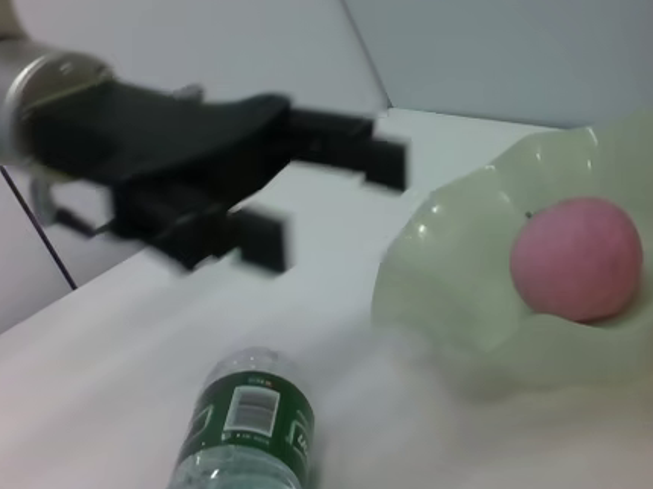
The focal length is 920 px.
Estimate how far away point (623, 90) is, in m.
0.65
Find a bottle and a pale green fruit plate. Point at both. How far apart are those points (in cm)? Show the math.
Bottle: pixel (243, 456), depth ≈ 38.6 cm
Pale green fruit plate: pixel (442, 289), depth ≈ 50.5 cm
Offset in the image plane ≈ 10.2 cm
Depth offset = 50.5 - 38.6 = 11.9 cm
Straight-line distance = √(offset in the image plane² + depth offset²) = √(10.2² + 11.9²) = 15.7 cm
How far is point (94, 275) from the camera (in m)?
0.88
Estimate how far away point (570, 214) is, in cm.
45.6
